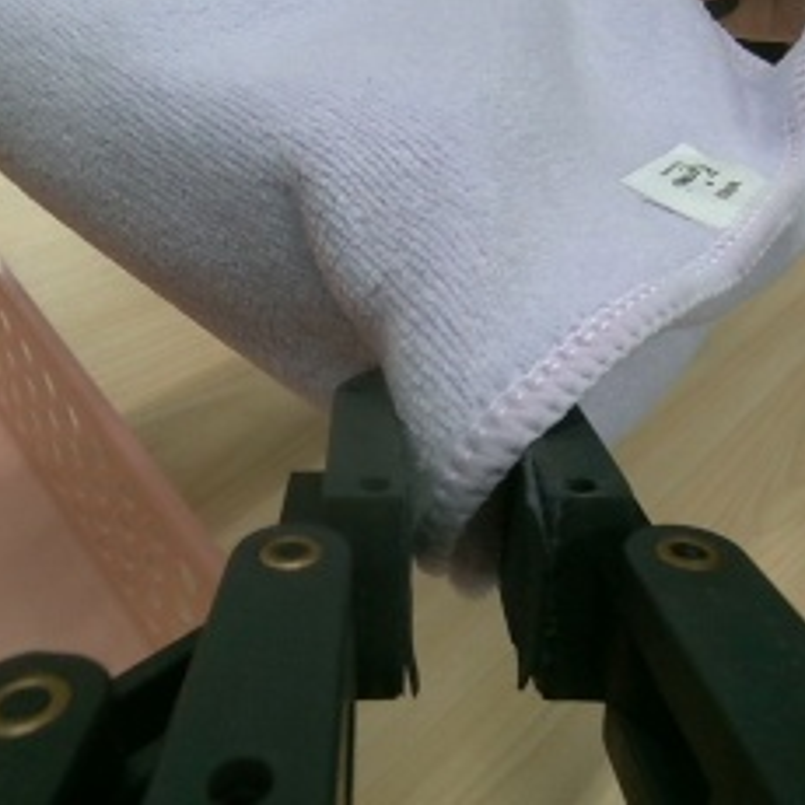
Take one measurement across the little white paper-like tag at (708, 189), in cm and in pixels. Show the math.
Actual size: about 1.8 cm
Edge pixels: (646, 165), (753, 207)
Apparent size = sqrt((753 - 646)^2 + (207 - 165)^2) = 115 px
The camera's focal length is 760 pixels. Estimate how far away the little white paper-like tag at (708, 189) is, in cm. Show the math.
Depth = focal length * actual size / apparent size = 760 * 1.8 / 115 = 11.9 cm
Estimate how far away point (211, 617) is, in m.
0.061
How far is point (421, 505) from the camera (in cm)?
9.2
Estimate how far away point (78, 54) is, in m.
0.110
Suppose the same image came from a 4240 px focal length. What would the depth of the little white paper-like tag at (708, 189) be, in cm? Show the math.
Depth = focal length * actual size / apparent size = 4240 * 1.8 / 115 = 66.4 cm
